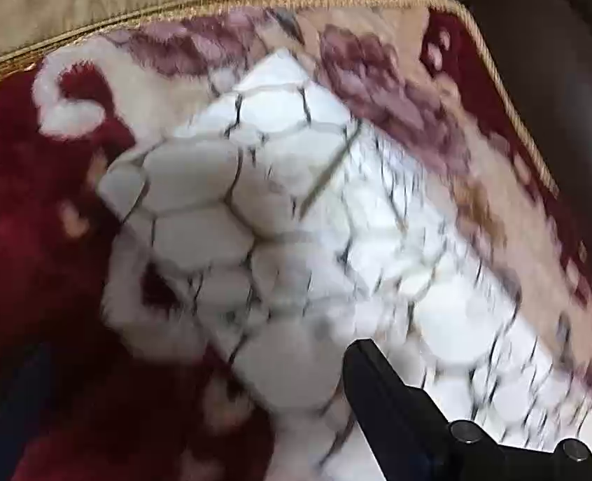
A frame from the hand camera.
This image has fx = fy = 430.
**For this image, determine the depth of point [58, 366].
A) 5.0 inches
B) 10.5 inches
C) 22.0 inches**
A

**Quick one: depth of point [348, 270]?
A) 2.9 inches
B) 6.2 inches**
B

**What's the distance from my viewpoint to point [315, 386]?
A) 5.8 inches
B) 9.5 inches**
A

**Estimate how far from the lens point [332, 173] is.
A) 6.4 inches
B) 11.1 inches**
A

